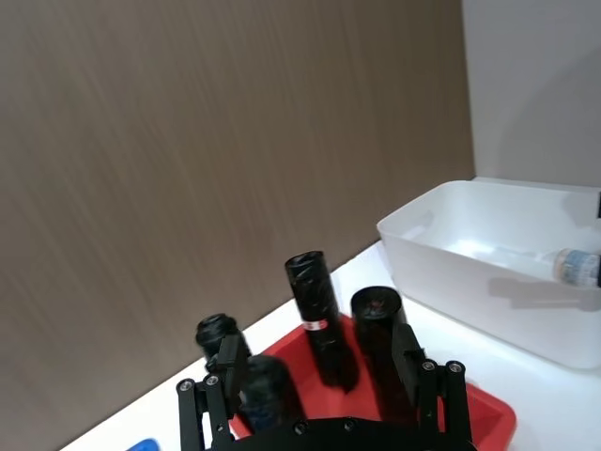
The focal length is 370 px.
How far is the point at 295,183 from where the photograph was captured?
605 mm

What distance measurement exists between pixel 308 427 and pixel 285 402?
14.7 centimetres

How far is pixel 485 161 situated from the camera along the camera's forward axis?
0.860 meters

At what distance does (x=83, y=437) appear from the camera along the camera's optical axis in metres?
0.483

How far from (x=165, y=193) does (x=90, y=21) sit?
212mm

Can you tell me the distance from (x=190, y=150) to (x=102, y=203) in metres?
0.128

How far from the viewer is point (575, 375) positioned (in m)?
0.380

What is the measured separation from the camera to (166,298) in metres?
0.520

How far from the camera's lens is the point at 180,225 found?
51.2 centimetres

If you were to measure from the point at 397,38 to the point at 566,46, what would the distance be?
29.4 centimetres

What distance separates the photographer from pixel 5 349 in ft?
1.387

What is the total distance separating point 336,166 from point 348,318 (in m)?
0.292

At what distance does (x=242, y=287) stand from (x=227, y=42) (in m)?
0.359

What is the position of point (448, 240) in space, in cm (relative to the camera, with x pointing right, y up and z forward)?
(25.1, -3.4, 63.2)

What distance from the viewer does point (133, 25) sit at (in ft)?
1.430

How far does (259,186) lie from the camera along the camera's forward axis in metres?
0.570

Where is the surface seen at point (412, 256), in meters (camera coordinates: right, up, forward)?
(0.149, -0.048, 0.499)

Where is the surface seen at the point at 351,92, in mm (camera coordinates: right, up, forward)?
(85, 219, 635)

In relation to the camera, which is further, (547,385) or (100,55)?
(100,55)

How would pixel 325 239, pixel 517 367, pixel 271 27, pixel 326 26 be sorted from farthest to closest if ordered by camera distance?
pixel 325 239 > pixel 326 26 > pixel 271 27 > pixel 517 367

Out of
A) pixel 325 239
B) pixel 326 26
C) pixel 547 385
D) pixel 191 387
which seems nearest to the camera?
pixel 191 387

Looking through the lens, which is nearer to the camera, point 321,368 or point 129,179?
point 321,368

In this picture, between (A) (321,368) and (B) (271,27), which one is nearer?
(A) (321,368)
